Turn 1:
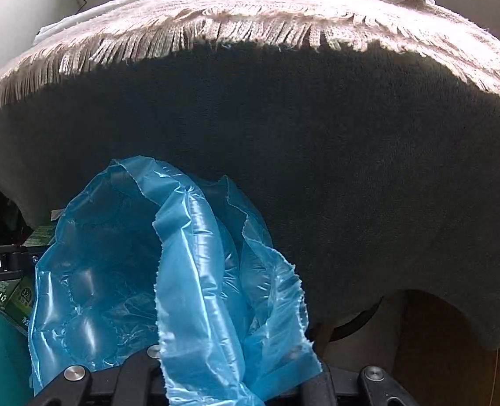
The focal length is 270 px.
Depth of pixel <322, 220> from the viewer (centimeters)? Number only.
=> 15.7
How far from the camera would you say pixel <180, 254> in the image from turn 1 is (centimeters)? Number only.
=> 7.5
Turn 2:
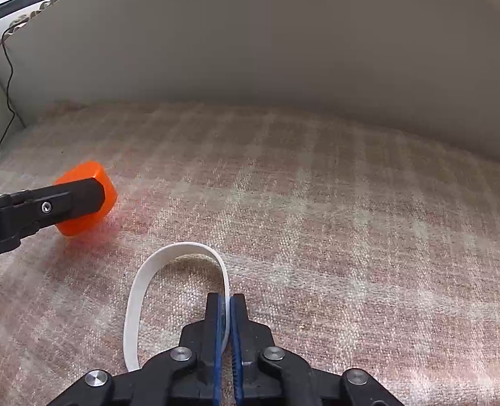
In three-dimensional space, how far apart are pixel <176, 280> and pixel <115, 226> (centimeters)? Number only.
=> 6.2
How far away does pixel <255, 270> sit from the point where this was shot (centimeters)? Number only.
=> 13.1
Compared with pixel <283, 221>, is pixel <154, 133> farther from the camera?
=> Yes.
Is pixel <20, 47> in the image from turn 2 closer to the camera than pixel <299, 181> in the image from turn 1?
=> No.
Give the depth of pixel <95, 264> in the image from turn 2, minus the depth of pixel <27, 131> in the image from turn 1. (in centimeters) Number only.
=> -4.6
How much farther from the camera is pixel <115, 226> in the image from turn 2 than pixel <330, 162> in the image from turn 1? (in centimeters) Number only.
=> 3.1
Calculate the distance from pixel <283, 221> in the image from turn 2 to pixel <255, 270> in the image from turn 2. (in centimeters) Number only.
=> 3.4
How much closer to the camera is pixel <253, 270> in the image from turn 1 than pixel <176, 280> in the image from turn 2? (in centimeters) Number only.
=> 4.0
